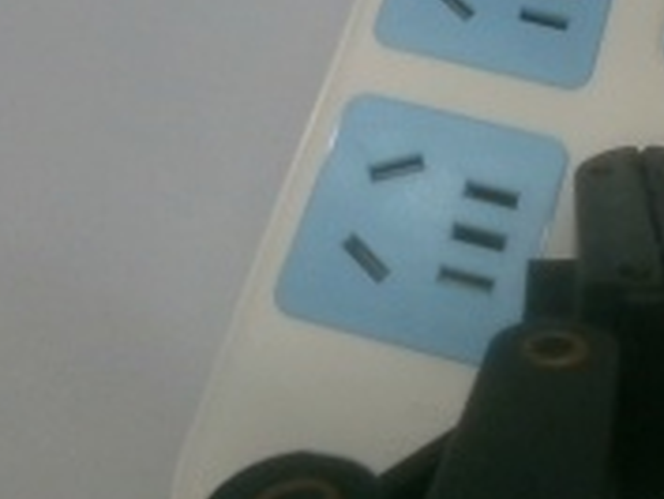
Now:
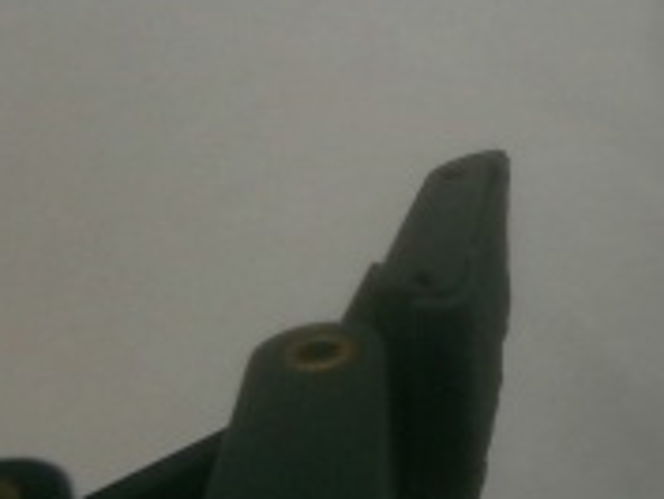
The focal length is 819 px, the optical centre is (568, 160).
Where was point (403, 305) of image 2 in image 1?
on the gripper
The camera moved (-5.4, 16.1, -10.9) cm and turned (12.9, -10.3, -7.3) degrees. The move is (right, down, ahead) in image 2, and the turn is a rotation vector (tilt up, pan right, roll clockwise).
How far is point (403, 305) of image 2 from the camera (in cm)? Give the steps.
Match in image 1: it moves with the camera, so can't triangulate
Estimated depth ≈ 7.1 cm
